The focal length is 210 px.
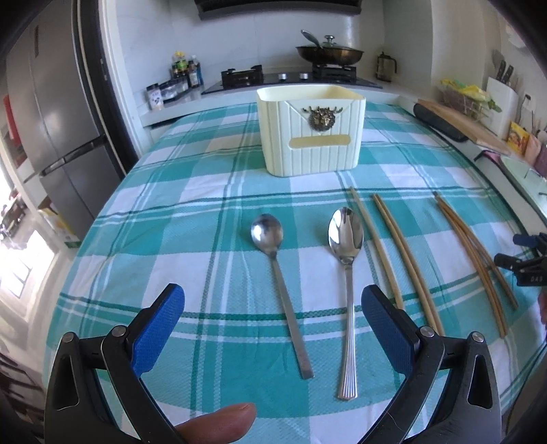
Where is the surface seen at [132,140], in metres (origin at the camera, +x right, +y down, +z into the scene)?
(-0.539, -0.333, 0.642)

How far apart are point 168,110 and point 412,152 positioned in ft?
2.609

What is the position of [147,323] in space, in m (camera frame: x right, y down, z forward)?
(-0.052, 0.041, 0.071)

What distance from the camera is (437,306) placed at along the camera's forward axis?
15.8cm

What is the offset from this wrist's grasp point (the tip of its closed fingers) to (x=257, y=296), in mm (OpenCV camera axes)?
(-14, 33, 65)

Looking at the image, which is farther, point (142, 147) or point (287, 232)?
point (142, 147)

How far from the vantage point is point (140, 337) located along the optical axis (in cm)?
6.3

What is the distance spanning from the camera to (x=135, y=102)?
0.586m

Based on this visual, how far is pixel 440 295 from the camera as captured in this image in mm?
165

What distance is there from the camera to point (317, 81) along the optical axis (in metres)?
0.665

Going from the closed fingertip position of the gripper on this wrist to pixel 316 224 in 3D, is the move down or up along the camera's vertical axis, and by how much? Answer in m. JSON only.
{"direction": "up", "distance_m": 0.037}

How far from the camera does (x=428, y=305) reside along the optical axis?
0.157 metres

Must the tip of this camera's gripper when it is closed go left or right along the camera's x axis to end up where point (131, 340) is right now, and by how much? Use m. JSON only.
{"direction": "left", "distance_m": 0.054}

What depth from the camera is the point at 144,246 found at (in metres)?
0.251

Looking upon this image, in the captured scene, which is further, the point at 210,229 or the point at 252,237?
the point at 210,229

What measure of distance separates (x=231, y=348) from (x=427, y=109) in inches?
30.08

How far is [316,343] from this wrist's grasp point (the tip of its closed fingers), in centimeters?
8.1

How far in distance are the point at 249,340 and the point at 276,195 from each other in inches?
7.74

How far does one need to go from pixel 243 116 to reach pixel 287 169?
14.40 inches

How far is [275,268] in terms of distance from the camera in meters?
0.214

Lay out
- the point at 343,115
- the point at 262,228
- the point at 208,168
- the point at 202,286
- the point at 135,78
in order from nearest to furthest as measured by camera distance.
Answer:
the point at 202,286
the point at 262,228
the point at 343,115
the point at 208,168
the point at 135,78

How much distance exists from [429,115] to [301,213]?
57.7cm

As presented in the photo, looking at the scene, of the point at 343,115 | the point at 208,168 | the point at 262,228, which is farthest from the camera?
the point at 208,168

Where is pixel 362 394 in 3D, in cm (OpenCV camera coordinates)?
(7.3, 13.7, 11.8)

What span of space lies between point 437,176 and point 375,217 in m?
0.212

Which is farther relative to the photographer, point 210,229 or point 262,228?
point 210,229

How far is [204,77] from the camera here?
97.9 cm
